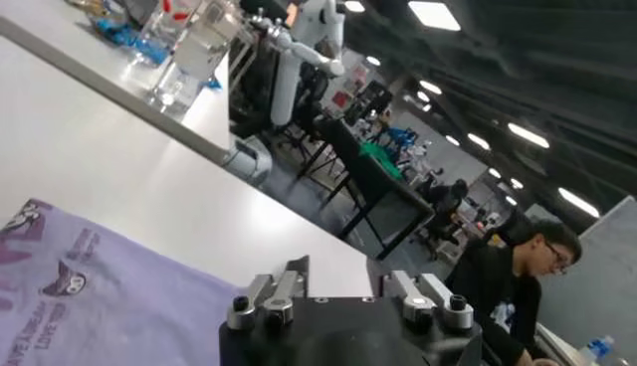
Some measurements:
Give the depth of the point at 491,156 relative to the camera. The image puts the point at 491,156 at a depth of 6.57 meters.
What's nearer the camera in this picture, the point at 428,109 or the point at 272,196? Comparing how far the point at 428,109 and the point at 272,196 are from the camera, the nearer is the point at 272,196.
Please tell me the depth of the point at 276,181 as seen from the camera. From where the picture was taken, the point at 276,181 is about 2.96 meters away.
If I'm looking through this camera, how far away is the point at 406,221? By my estimate, the point at 406,221 is 2.66 meters from the camera.
Of the point at 204,68 and the point at 405,79, is the latter farther from the camera? Return a boolean. true
